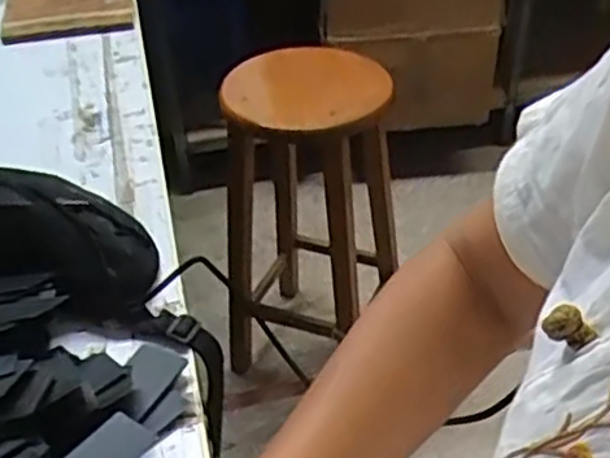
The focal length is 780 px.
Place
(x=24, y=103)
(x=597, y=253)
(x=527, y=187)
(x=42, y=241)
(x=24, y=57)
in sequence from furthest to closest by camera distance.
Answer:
(x=24, y=57) → (x=24, y=103) → (x=42, y=241) → (x=527, y=187) → (x=597, y=253)

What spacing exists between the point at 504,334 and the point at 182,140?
1.686 m

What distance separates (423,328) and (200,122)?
1.720 meters

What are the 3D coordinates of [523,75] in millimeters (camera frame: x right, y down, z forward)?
(607, -421, 2189)

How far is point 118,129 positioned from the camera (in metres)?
0.921

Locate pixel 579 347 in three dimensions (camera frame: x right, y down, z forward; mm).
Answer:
(91, 39, 253)

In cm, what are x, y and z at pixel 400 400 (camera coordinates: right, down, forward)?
(5.0, 9.0, 40.2)

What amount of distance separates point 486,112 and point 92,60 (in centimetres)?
127.9

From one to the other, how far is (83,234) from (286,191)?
103.8 centimetres

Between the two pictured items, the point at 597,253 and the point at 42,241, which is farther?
the point at 42,241

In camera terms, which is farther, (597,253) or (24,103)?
(24,103)

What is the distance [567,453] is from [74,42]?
1.014 metres

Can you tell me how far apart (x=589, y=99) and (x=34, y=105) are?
0.771 metres

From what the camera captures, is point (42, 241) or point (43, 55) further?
point (43, 55)

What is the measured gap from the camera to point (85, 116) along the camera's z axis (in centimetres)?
95.5

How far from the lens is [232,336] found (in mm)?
1614

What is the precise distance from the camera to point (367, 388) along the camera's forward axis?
392 millimetres

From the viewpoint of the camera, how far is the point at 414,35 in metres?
1.842

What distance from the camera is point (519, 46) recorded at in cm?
213.0

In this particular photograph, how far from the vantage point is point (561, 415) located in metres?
0.244

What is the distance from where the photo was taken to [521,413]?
0.262 meters

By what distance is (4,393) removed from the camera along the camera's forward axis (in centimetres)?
51.6

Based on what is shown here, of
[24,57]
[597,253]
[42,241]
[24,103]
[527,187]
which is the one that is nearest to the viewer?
[597,253]
